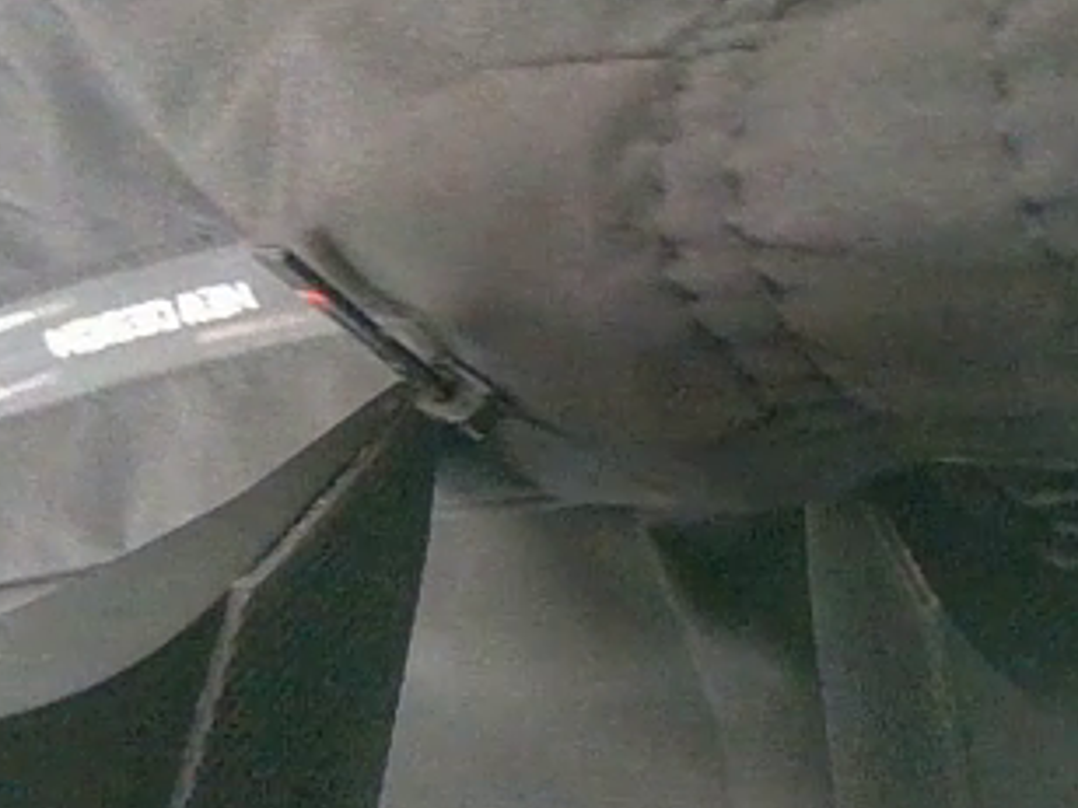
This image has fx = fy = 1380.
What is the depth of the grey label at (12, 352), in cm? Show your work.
Physical size ≈ 1.3 cm
Edges: (1, 309), (28, 411)
Size in the image = √((28 − 1)² + (411 − 309)²) = 106 px
Distance = focal length × physical size ÷ size in the image = 1380 × 1.3 ÷ 106 = 16.9 cm
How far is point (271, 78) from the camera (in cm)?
13.4
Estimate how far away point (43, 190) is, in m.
0.162
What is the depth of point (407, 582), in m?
0.137
